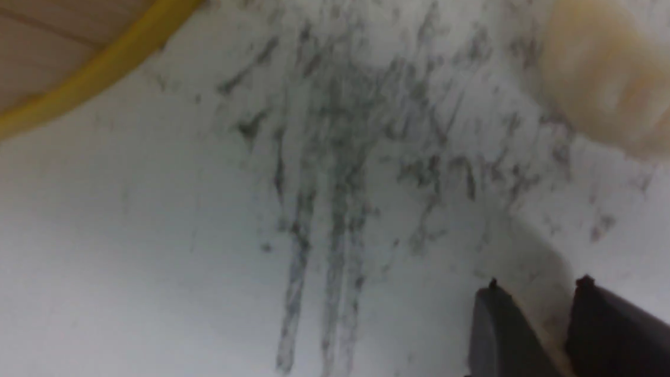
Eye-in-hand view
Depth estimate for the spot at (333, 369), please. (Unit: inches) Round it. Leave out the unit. 5
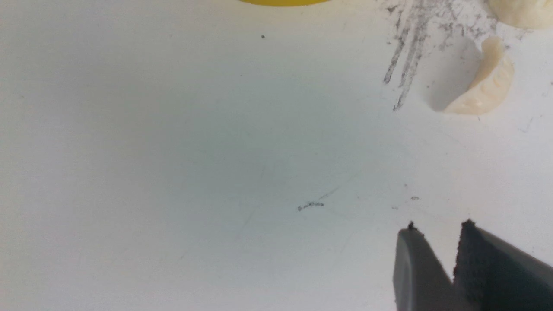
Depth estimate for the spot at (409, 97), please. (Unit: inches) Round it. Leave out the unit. 10
